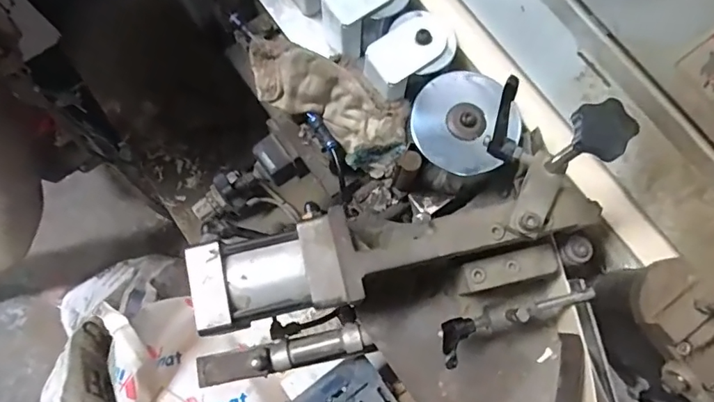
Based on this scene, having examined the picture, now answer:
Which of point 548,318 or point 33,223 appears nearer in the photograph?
point 548,318

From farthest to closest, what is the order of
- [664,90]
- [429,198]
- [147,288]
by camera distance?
[147,288] > [429,198] > [664,90]

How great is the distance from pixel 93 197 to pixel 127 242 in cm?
14.9

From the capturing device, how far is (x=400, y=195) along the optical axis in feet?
1.651

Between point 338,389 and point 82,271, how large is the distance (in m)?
1.100

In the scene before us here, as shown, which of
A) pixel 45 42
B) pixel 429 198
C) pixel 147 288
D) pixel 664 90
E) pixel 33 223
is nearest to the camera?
pixel 664 90

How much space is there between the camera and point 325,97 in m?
0.500

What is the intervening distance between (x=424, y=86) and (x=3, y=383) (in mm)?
1375

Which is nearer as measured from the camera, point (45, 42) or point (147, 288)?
point (45, 42)

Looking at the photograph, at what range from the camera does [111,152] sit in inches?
44.52

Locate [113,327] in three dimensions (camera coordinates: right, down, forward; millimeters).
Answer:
(-331, 172, 669)

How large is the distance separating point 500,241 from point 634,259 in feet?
0.453

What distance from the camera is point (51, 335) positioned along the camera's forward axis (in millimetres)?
1312

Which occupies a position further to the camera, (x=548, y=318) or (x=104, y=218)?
(x=104, y=218)

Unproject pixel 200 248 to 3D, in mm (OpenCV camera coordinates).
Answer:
(-127, 39, 400)

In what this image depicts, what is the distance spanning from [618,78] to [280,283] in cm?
30.7

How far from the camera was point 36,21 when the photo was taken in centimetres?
82.8

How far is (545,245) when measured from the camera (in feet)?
1.375

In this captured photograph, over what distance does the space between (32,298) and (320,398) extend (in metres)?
1.167

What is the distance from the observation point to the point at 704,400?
0.344m

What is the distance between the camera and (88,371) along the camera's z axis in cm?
102.5

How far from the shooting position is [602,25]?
1.166ft

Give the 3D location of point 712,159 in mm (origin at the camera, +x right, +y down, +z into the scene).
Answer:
(245, -29, 340)
